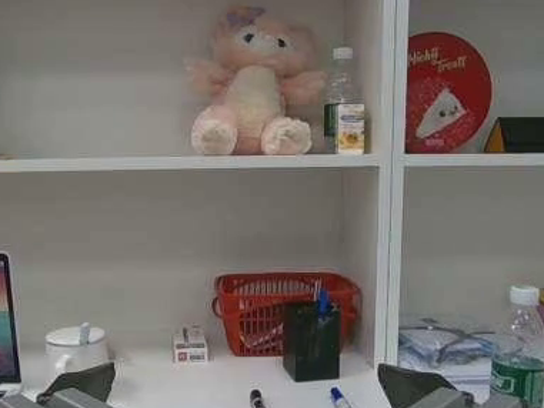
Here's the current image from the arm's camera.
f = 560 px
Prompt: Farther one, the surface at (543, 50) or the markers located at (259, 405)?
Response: The surface at (543, 50)

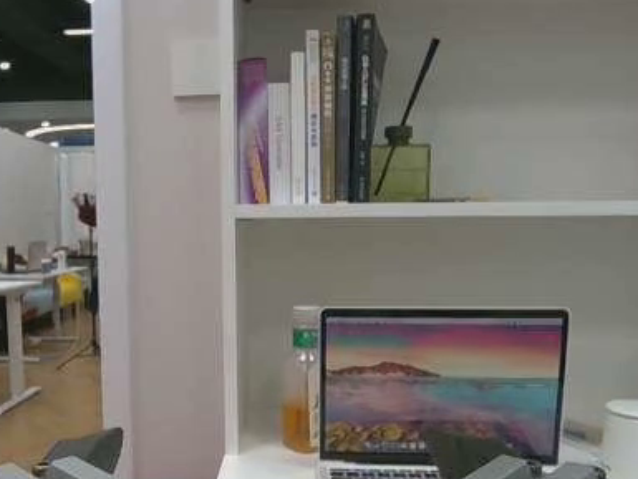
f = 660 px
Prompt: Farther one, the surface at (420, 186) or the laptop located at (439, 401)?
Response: The surface at (420, 186)

